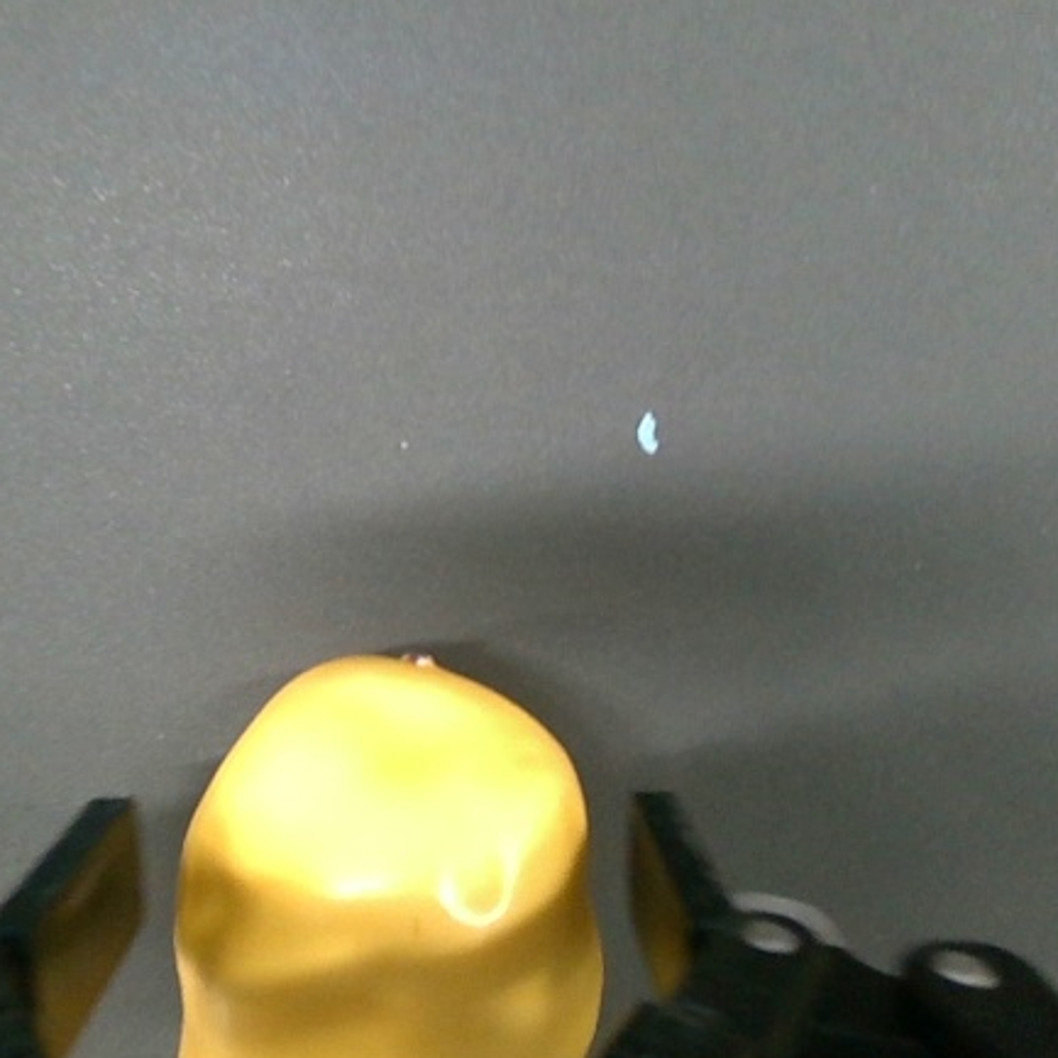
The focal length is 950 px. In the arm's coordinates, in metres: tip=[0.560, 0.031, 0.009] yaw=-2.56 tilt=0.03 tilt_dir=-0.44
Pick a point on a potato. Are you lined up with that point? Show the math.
Potato: at (392, 866)
Spot straight below the gripper: (387, 866)
Error right in the picture: about 0.003 m
Error up in the picture: about 0.016 m
Picture right, in the arm's axes = (cos(yaw), sin(yaw)) = (cos(-2.56), sin(-2.56)) = (-0.836, -0.549)
Picture up, in the arm's axes = (-sin(yaw), cos(yaw)) = (0.549, -0.836)
Move = error right * picture right + error up * picture up = 0.003 * (-0.836, -0.549) + 0.016 * (0.549, -0.836) = (0.006, -0.015) m
Goal = tip + move = (0.560, 0.031) + (0.006, -0.015) = (0.566, 0.016) m
Length of the move = sqrt(0.006^2 + (-0.015)^2) = 0.016 m
Lined up (within 0.02 m)? 0.016 < 0.02, so yes
